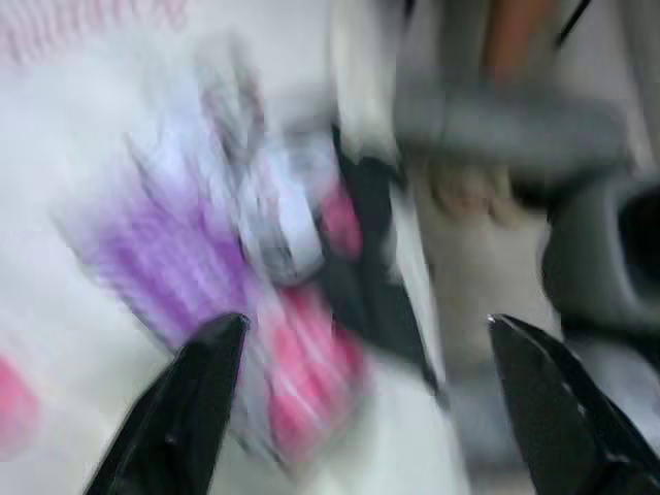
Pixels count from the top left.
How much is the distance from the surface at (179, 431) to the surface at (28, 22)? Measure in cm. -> I'd say 26.4 cm.
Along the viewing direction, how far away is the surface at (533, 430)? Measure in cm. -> I'd estimate 8.8 cm.
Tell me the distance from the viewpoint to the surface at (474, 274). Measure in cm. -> Roughly 84.9 cm.
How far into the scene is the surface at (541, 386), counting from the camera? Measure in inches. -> I'd say 3.3 in.
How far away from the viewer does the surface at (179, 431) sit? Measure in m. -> Maybe 0.069 m.
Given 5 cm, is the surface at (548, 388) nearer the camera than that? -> No.
